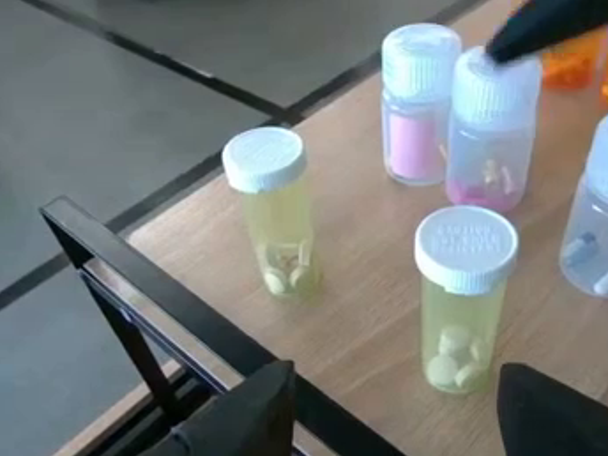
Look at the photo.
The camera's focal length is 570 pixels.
Robot gripper fingers open to 1 cm: is the yellow-green bottle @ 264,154 narrow enough to fit between them?
No
Determine if the yellow-green bottle sits right or left of the white cap @ 467,241 in the picture.
left
Hey, can you tell me if the white cap @ 467,241 is narrower than 5 cm?
Yes
